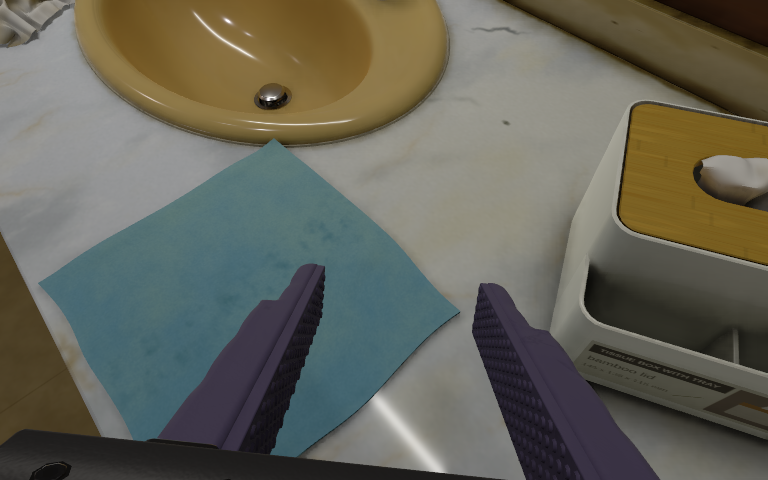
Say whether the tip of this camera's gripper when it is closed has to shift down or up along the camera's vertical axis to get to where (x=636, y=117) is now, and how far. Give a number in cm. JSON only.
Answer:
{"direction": "up", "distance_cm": 9.8}

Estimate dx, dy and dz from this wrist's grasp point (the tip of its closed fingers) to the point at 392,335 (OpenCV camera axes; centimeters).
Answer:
(-0.1, 4.0, 11.8)

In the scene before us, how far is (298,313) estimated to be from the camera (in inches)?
5.99

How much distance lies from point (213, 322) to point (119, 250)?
111mm

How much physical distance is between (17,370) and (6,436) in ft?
0.53

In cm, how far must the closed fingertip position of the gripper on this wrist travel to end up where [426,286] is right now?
13.9

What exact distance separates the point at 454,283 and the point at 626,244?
0.443 feet

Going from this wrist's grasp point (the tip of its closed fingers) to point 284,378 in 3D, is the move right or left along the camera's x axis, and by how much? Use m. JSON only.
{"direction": "left", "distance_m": 0.034}

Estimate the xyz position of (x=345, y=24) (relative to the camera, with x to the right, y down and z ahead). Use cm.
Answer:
(-4.8, -27.0, 58.7)

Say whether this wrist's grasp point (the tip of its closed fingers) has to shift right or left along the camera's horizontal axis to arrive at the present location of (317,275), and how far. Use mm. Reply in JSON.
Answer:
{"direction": "left", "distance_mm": 34}

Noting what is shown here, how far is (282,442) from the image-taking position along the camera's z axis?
28.8 cm

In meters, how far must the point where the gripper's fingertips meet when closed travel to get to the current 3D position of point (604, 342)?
0.13

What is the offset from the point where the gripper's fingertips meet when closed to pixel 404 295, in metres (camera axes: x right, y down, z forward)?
(0.008, 0.014, 0.135)

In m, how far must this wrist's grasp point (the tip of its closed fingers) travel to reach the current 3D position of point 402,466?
0.13

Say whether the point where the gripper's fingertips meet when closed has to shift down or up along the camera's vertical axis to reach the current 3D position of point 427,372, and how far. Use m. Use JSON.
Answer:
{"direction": "down", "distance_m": 0.062}

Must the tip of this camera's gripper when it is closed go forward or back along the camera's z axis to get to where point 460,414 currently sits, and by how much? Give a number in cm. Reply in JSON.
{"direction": "forward", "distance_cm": 8.9}

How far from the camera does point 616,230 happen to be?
0.772 ft

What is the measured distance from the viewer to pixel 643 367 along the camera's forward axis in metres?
0.26

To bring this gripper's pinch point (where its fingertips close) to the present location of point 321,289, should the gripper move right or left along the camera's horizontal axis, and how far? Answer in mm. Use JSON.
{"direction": "left", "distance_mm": 33}

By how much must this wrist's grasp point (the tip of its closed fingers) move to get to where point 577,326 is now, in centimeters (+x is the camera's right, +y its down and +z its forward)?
(10.0, 2.2, 5.3)
